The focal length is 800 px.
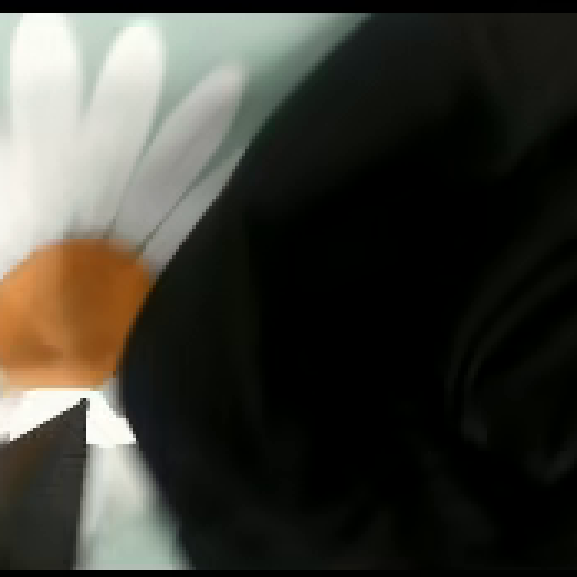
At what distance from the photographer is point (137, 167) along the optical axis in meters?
0.160

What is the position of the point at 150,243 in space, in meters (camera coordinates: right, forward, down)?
(-0.029, 0.168, -0.009)

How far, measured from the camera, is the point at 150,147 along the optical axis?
160 mm

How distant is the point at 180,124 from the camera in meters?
0.162

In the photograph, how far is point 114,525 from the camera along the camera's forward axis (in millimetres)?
194

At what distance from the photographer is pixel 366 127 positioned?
7.12 inches

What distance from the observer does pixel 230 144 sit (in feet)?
0.556

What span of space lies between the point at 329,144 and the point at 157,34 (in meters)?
0.047

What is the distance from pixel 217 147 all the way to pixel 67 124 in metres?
0.033

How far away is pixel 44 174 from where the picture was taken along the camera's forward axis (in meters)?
0.149

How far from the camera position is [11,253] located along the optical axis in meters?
0.150

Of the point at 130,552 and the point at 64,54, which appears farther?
the point at 130,552

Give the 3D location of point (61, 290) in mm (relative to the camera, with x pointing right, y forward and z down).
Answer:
(-45, 156, 0)

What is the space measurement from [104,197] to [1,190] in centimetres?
2.1

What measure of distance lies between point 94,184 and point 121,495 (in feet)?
0.258

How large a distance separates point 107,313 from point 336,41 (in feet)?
0.249

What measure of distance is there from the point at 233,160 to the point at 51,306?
0.049 metres

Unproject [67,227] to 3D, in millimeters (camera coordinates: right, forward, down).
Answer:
(-43, 156, -12)

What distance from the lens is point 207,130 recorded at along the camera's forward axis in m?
0.166
